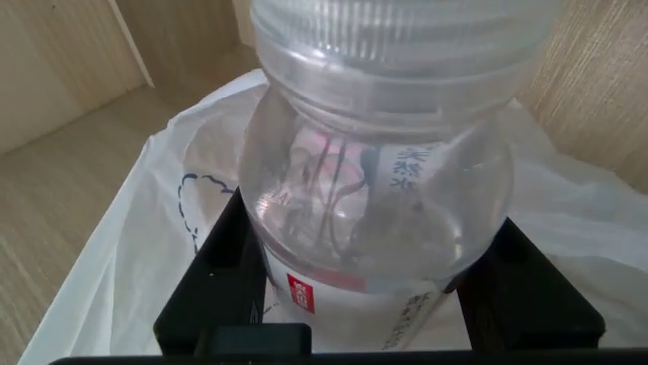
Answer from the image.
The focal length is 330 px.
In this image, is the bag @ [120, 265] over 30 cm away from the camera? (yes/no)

no

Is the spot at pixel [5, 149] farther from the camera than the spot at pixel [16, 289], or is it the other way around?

I think the spot at pixel [5, 149].

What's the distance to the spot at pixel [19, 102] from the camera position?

Its depth is about 31.5 cm.

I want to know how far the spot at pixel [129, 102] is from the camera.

It's roughly 34.8 cm from the lens.

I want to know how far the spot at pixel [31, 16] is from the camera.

Roughly 29.8 cm from the viewpoint.

